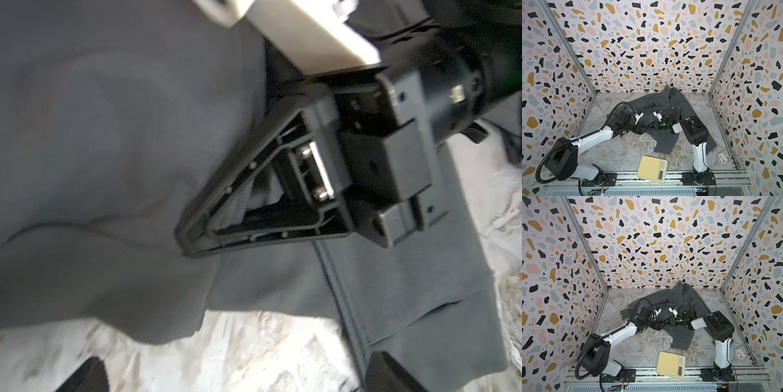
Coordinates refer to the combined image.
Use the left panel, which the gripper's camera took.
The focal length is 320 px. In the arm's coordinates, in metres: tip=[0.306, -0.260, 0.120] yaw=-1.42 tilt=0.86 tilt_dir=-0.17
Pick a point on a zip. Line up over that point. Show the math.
Zip: at (344, 313)
Going straight down, the gripper lands at: (169, 348)
Error right in the image ~ 0.118 m
Error up in the image ~ 0.017 m
Image right, in the arm's axes = (cos(yaw), sin(yaw)) = (cos(-1.42), sin(-1.42)) = (0.150, -0.989)
Image up, in the arm's axes = (-sin(yaw), cos(yaw)) = (0.989, 0.150)
Move = error right * image right + error up * image up = 0.118 * (0.150, -0.989) + 0.017 * (0.989, 0.150) = (0.035, -0.114) m
Goal = tip + move = (0.306, -0.260) + (0.035, -0.114) = (0.341, -0.374) m
Distance to move = sqrt(0.035**2 + (-0.114)**2) = 0.119 m
Lined up to begin with (within 0.02 m)? 0.119 >= 0.02, so no
